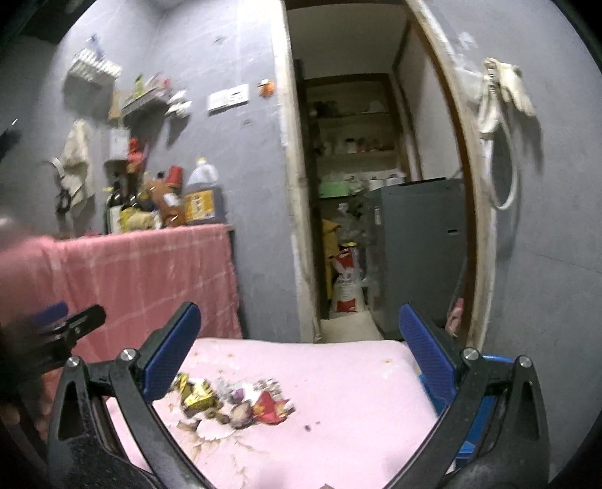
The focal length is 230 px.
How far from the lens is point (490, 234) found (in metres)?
0.638

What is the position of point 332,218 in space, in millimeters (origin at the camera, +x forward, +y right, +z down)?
(1776, 273, -157)

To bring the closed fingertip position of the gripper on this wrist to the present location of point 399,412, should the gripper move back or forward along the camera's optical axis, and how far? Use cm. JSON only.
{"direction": "forward", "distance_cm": 6.6}

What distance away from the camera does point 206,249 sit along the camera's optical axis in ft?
1.977

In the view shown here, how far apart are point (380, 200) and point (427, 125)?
0.843m

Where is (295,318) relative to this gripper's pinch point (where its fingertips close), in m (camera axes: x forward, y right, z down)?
(0.675, -0.004, 0.250)

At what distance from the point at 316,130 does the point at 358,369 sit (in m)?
2.021

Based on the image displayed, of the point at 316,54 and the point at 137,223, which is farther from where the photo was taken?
the point at 316,54

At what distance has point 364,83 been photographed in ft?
5.968

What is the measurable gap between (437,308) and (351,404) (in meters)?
1.088

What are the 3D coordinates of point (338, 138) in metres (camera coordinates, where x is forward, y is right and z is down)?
(1.951, 0.381, -0.920)

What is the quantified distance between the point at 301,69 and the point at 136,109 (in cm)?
132.2

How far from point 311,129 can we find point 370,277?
1348 mm

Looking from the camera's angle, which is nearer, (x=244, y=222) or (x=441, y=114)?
(x=244, y=222)

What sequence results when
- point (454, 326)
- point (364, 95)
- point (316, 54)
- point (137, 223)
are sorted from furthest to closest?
1. point (364, 95)
2. point (316, 54)
3. point (454, 326)
4. point (137, 223)

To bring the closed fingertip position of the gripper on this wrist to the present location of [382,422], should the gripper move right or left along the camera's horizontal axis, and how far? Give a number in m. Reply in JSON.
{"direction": "right", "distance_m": 0.096}

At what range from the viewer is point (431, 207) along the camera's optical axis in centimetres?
102.1

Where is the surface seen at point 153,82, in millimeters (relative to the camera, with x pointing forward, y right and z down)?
(717, -652, -712)

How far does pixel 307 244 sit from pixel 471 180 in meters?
0.700

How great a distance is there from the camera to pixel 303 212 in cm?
78.1

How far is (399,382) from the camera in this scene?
25.0 cm

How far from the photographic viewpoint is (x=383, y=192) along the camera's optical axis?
1.042 meters

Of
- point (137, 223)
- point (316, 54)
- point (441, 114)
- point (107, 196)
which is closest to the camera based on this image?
point (137, 223)

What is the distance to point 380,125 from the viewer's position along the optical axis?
185.7 cm

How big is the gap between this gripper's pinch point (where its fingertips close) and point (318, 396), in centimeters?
22.0

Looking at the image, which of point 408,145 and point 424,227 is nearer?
point 424,227

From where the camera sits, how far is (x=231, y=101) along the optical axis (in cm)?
75.4
